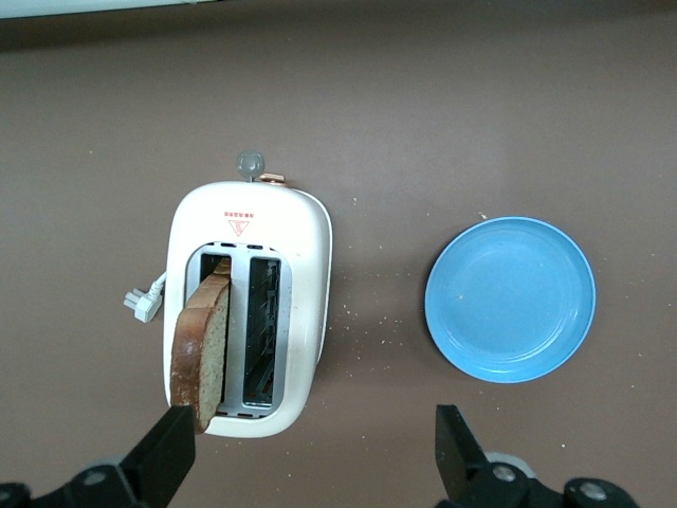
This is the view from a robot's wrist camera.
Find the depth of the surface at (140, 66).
around 18.7 inches
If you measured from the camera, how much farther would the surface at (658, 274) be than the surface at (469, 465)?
around 15.1 inches
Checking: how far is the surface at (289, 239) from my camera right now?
around 13.1 inches
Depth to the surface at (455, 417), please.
around 5.4 inches
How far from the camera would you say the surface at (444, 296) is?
around 19.3 inches
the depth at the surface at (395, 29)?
around 18.5 inches
